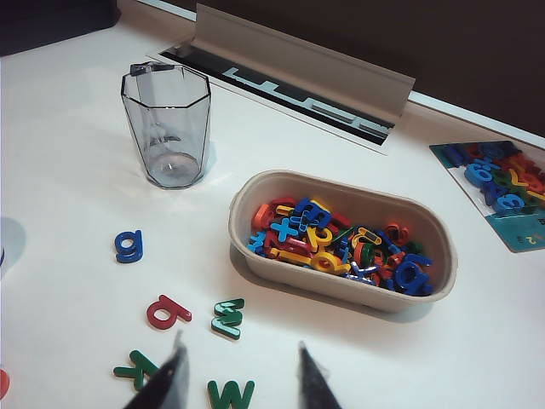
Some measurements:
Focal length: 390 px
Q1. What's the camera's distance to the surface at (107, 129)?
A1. approximately 46.2 centimetres

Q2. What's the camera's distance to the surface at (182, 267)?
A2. approximately 33.9 centimetres

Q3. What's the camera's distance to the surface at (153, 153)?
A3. approximately 36.7 centimetres

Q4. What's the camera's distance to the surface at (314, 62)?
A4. approximately 57.9 centimetres

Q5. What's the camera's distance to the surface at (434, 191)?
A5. approximately 45.2 centimetres

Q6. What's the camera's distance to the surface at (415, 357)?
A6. approximately 30.6 centimetres

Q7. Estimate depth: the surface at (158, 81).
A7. approximately 38.3 centimetres

